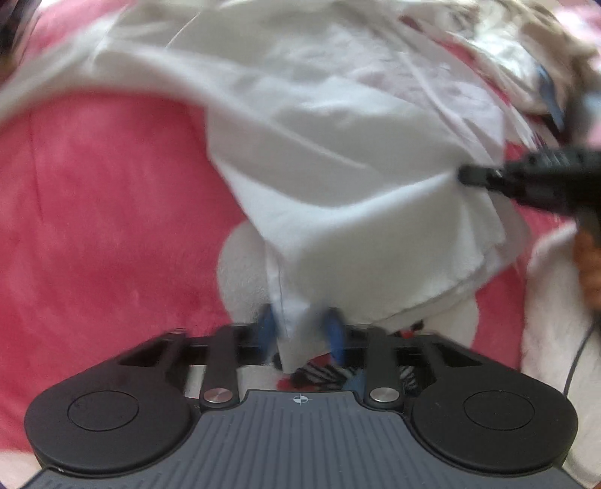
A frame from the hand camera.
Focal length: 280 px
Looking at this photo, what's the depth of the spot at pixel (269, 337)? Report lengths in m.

About 0.110 meters

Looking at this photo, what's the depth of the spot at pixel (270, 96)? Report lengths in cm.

About 17.9 centimeters

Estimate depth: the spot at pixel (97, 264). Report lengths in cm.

About 13.0 centimeters

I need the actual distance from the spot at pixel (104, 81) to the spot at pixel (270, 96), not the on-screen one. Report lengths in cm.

About 14.9 centimeters

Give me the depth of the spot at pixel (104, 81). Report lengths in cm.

About 15.9 centimeters

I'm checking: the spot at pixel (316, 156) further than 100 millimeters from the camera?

Yes

